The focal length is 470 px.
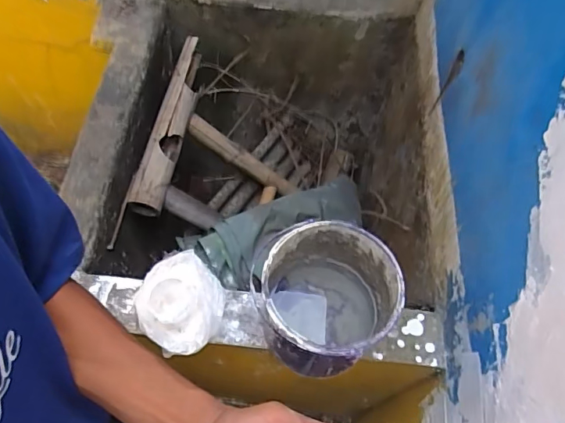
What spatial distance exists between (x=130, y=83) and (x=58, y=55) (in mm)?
453

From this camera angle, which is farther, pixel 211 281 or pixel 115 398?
pixel 211 281

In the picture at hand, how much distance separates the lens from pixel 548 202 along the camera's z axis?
53.6 centimetres

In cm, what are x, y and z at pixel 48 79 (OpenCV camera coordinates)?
(-70.3, -39.7, 138.6)

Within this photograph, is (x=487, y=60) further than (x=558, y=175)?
Yes

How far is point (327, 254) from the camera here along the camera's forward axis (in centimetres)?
74.7

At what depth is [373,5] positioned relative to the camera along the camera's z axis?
1.174m

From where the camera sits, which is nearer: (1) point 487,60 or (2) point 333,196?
(1) point 487,60

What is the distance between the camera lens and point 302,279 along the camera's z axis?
786mm

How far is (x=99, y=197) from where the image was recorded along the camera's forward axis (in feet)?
2.858

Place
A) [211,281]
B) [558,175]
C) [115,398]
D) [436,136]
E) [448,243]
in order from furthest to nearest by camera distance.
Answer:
[436,136] > [448,243] > [211,281] > [558,175] > [115,398]

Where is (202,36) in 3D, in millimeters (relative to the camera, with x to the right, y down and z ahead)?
(-213, -462, 1251)

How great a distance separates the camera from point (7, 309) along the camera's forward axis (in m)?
0.289

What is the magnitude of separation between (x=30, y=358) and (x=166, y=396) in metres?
0.115

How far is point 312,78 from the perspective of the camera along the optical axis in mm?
1378

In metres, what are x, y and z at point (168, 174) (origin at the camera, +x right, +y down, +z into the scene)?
(-0.257, -0.083, 1.042)

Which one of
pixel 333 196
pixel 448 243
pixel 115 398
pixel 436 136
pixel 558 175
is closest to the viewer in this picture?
pixel 115 398

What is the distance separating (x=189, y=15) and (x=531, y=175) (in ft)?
3.099

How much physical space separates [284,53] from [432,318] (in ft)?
2.706

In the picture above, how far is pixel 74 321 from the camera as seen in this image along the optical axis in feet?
1.291

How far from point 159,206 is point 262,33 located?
534 mm

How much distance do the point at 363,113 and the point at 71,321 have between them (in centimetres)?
129.1

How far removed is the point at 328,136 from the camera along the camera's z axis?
1551 millimetres
